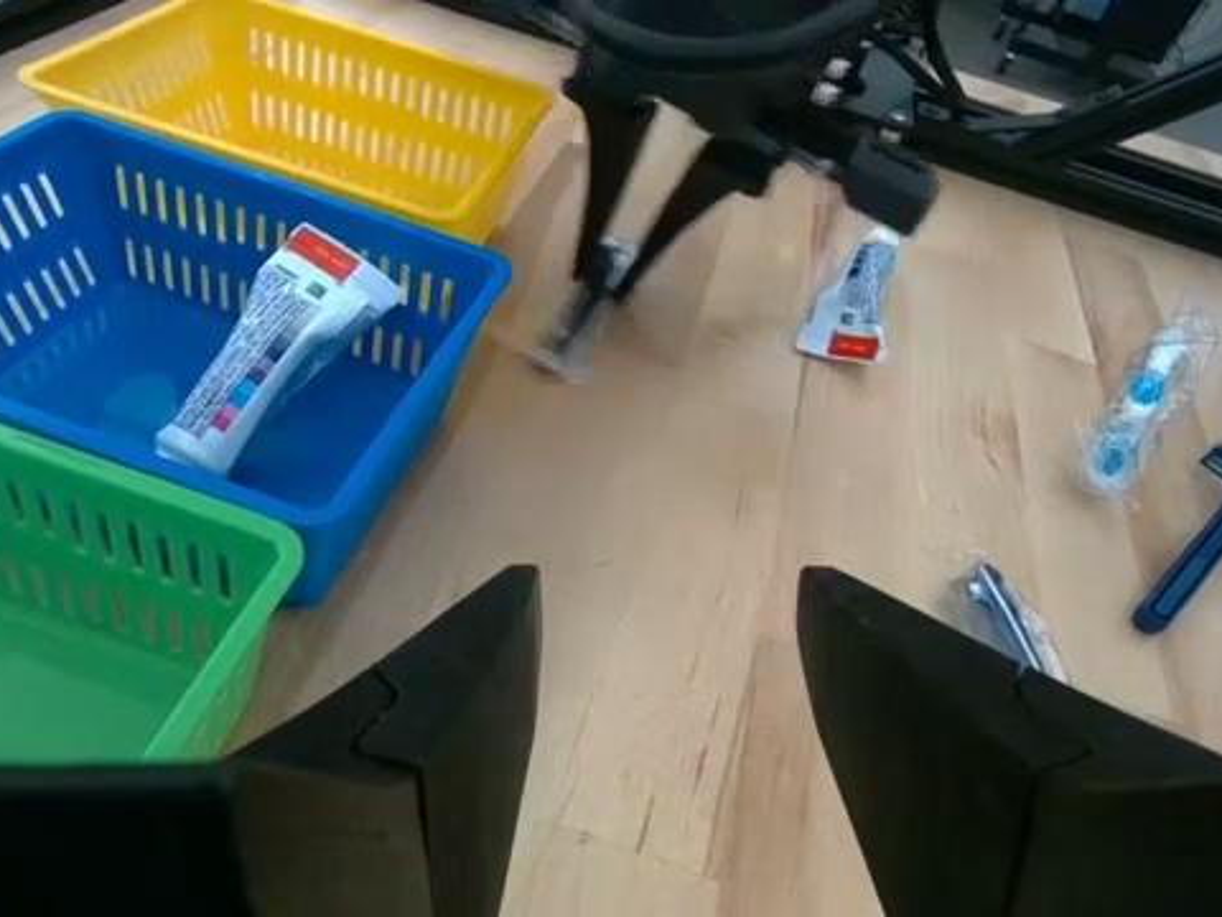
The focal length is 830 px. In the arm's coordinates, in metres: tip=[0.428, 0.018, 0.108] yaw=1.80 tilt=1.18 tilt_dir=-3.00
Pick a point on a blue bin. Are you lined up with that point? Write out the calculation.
Blue bin: pixel (29, 289)
Going straight down, the gripper lands at: (542, 904)
Offset right in the image ≈ -0.173 m
Offset up in the image ≈ 0.154 m
Image right, in the arm's axes = (cos(yaw), sin(yaw)) = (cos(1.80), sin(1.80)) = (-0.227, 0.974)
Image up, in the arm's axes = (-sin(yaw), cos(yaw)) = (-0.974, -0.227)
Move = offset right × image right + offset up × image up = -0.173 × (-0.227, 0.974) + 0.154 × (-0.974, -0.227) = (-0.111, -0.203) m
New position = tip + move = (0.428, 0.018) + (-0.111, -0.203) = (0.317, -0.185) m
Length of the move = √((-0.111)² + (-0.203)²) = 0.231 m
Lined up (within 0.02 m)? 0.231 ≥ 0.02, so no
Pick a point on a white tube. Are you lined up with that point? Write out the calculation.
White tube: pixel (319, 296)
Going straight down, the gripper lands at: (542, 904)
Offset right in the image ≈ -0.082 m
Offset up in the image ≈ 0.144 m
Image right, in the arm's axes = (cos(yaw), sin(yaw)) = (cos(1.80), sin(1.80)) = (-0.227, 0.974)
Image up, in the arm's axes = (-sin(yaw), cos(yaw)) = (-0.974, -0.227)
Move = offset right × image right + offset up × image up = -0.082 × (-0.227, 0.974) + 0.144 × (-0.974, -0.227) = (-0.122, -0.113) m
New position = tip + move = (0.428, 0.018) + (-0.122, -0.113) = (0.306, -0.095) m
Length of the move = √((-0.122)² + (-0.113)²) = 0.166 m
Lined up (within 0.02 m)? 0.166 ≥ 0.02, so no
